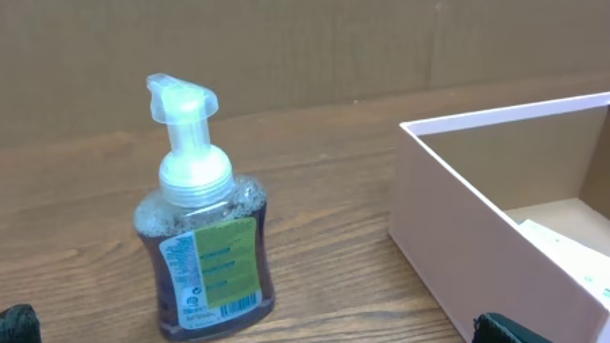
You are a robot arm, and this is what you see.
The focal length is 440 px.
The z-distance from the camera to the point at (373,312) is 31.4 cm.
Looking at the point at (91,311) and the point at (7,160), what sits nearer the lens is the point at (91,311).
The straight-line distance between the point at (179,49) and the point at (373,312) is 40.9 cm.
The distance between the camera and the point at (446,208) comes out to 29.1 cm.
Looking at the point at (204,199) and the point at (83,57), the one further back is the point at (83,57).
The range from the camera to the point at (179,49) is 55.4 cm.
From the point at (446,208) to the point at (91,311) it is 26.2 cm.
